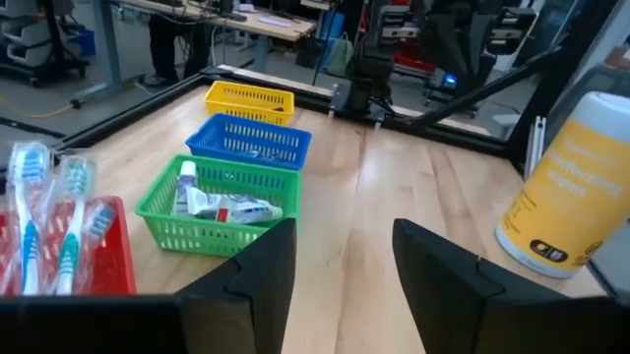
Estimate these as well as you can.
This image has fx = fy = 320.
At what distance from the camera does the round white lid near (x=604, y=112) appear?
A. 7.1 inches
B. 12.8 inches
B. 12.8 inches
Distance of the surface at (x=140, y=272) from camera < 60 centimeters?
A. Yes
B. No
A. Yes
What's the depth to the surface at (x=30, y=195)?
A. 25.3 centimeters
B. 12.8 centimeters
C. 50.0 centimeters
A. 25.3 centimeters
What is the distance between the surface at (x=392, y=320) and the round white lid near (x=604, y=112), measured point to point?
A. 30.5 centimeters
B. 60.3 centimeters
A. 30.5 centimeters
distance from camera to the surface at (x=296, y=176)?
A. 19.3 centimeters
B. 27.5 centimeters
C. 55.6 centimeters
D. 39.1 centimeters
D. 39.1 centimeters
